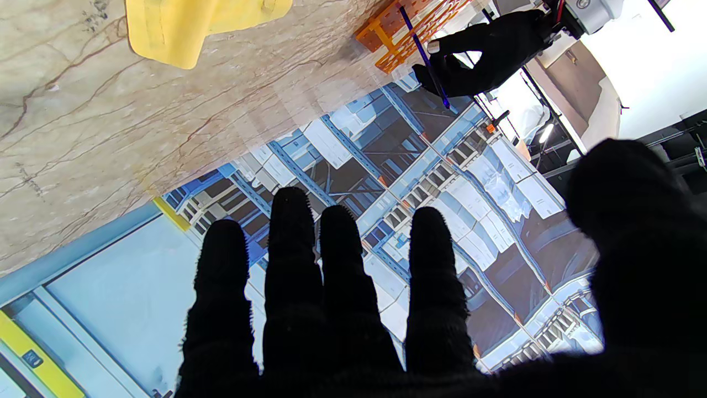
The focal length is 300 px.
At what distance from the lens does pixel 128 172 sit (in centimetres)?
32.9

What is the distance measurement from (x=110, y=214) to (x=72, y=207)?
81 millimetres

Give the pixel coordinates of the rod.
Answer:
(424, 57)

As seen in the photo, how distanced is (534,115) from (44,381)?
453.9cm

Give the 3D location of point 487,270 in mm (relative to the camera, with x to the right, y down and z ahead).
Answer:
(314, 169, 704)

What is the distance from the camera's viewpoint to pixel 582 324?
0.806 m

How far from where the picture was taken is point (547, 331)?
28.24 inches

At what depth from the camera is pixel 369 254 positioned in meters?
0.578

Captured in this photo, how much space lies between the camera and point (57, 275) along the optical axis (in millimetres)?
372

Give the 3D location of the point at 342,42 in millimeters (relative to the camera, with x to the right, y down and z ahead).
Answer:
(-14, -208, 401)

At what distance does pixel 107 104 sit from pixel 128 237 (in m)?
0.269

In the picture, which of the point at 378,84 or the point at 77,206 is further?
the point at 378,84

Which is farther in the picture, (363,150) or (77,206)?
(363,150)

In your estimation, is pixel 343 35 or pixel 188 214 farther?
pixel 188 214

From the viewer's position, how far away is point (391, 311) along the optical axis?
1.793 feet

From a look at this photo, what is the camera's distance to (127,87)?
0.222 metres

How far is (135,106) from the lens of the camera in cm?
24.7

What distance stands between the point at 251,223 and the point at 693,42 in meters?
4.635
